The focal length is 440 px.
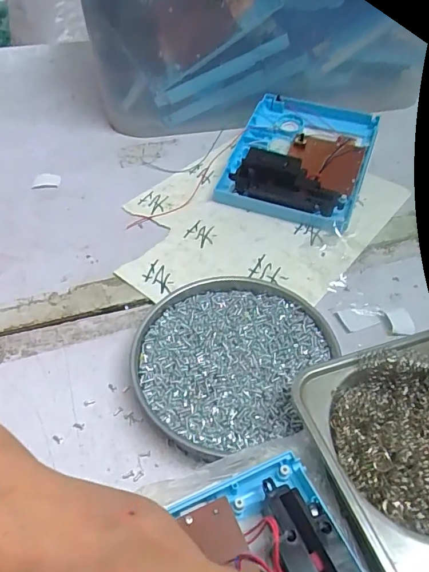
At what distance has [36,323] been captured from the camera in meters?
0.332

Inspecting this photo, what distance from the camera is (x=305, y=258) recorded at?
15.02 inches

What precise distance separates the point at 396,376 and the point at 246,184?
0.757 ft

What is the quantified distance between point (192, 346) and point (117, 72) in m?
0.398

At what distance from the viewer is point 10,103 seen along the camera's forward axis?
0.579 meters

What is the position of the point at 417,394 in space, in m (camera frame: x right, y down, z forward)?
(0.119, 0.064, 0.256)

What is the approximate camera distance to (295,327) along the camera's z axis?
0.318m

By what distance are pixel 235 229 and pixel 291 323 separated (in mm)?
125

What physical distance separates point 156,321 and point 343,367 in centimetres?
13.3

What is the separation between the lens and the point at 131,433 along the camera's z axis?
10.99 inches

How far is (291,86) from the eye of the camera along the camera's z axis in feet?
1.860

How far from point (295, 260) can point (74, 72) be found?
0.479 m

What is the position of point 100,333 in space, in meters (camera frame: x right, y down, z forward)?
(-0.087, 0.036, 0.332)

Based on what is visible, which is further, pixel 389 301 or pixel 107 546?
pixel 389 301

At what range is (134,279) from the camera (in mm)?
360

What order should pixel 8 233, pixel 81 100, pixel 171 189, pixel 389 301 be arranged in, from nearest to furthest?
1. pixel 389 301
2. pixel 8 233
3. pixel 171 189
4. pixel 81 100

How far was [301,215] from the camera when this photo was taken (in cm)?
41.4

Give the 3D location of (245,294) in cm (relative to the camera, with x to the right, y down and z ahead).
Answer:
(2.4, 0.6, 34.0)

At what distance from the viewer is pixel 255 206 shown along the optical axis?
1.380ft

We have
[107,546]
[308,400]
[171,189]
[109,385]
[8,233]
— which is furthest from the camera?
[171,189]

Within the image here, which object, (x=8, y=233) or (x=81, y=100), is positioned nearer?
(x=8, y=233)

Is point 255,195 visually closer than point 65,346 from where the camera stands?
No

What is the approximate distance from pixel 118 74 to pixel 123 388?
1.361ft
